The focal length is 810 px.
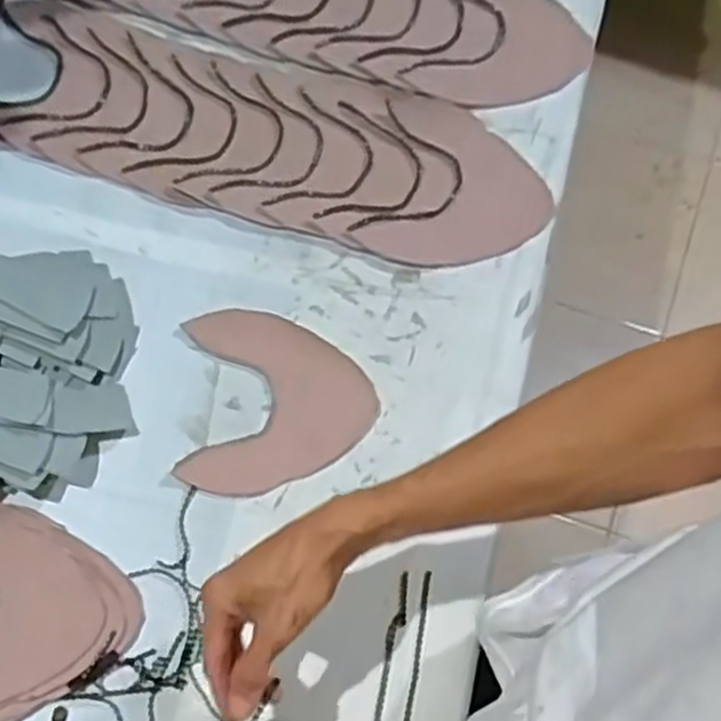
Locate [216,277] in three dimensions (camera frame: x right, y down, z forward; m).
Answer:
(-0.132, -0.069, 0.754)

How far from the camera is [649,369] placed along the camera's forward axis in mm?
423

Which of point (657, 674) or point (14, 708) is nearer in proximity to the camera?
point (657, 674)

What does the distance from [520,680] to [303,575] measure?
0.176 meters

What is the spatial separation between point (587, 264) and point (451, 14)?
892 millimetres

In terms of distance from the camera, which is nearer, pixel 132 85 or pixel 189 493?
pixel 189 493

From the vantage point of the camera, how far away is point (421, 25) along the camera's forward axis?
87.9 centimetres

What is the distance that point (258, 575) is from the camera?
49.0 cm

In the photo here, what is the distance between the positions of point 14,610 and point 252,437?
9.54 inches

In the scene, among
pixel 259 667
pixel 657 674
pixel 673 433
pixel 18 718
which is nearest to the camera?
pixel 657 674

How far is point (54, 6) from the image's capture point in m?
0.864

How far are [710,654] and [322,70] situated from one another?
680 mm

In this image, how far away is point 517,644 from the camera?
21.77 inches

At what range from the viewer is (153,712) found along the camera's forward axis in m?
0.586

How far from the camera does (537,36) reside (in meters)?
0.905

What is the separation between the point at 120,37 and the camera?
85.1cm

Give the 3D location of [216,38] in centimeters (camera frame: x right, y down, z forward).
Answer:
(-14.5, -30.2, 86.1)

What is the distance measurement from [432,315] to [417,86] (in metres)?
0.232

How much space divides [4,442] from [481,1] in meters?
0.627

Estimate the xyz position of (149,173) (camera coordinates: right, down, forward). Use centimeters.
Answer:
(-19.8, -16.6, 78.8)

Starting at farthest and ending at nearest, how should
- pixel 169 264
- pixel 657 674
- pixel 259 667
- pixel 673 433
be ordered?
pixel 169 264 → pixel 259 667 → pixel 673 433 → pixel 657 674

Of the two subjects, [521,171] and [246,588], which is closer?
[246,588]

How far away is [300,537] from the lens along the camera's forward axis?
0.494m
